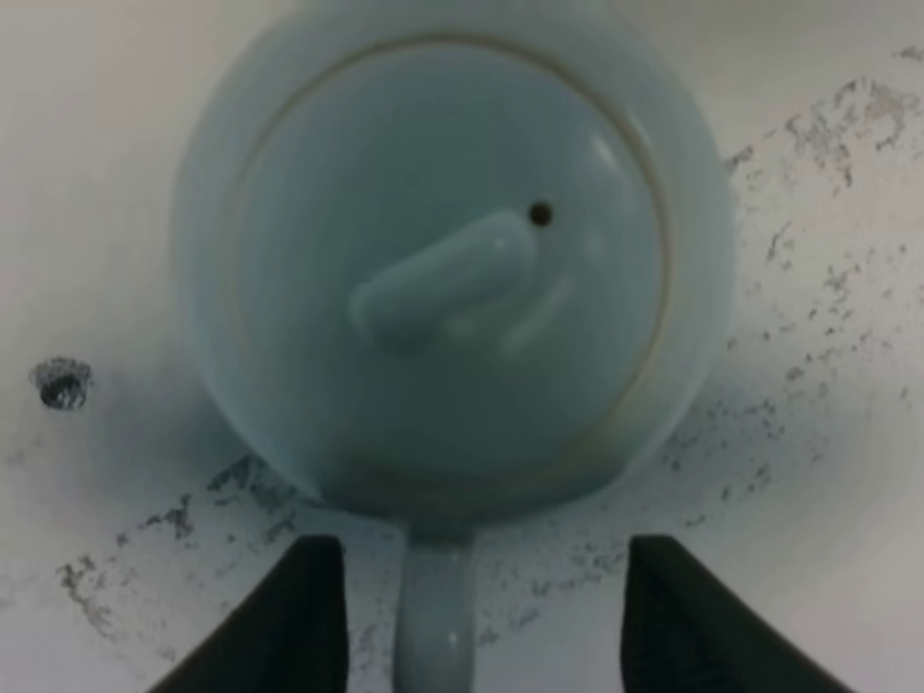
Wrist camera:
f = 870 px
- Do you know how far the fingertips are from the loop handle @ <435, 622>?
- 59 mm.
